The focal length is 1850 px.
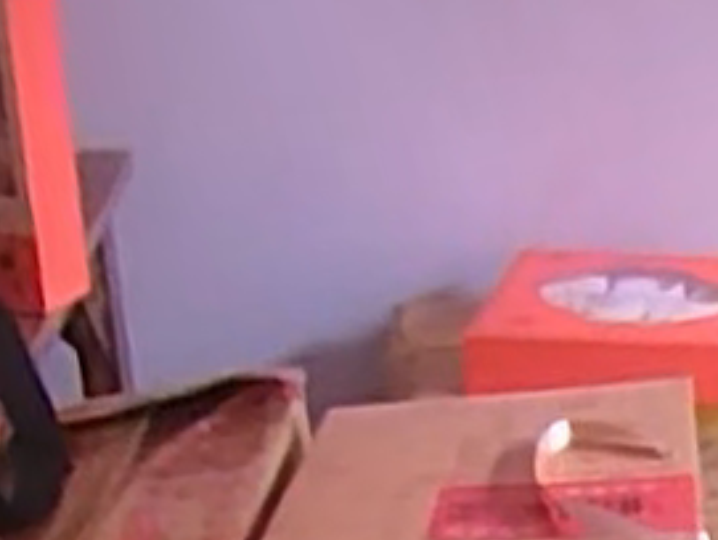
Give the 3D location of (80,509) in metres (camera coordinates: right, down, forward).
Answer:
(-0.214, 0.185, 1.439)

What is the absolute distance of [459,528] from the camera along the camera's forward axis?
1.337 metres

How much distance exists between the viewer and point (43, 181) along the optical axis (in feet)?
5.822

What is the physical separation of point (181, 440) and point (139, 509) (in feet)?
0.396

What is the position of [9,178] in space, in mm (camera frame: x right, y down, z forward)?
(-329, -85, 1784)

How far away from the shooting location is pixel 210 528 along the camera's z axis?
4.586ft

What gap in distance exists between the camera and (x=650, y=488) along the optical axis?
1.379 meters

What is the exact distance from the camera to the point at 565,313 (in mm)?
2334

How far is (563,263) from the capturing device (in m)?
2.453

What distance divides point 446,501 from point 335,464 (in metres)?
0.129

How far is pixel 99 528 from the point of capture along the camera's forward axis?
1398 millimetres

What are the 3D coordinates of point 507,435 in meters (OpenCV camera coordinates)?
(0.122, 0.136, 1.513)

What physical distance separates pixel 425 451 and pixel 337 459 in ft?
0.238

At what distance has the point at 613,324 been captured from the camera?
226.9 cm

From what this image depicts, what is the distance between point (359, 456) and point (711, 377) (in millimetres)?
719

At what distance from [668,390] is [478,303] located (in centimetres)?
82.8

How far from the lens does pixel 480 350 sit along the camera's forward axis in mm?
2205
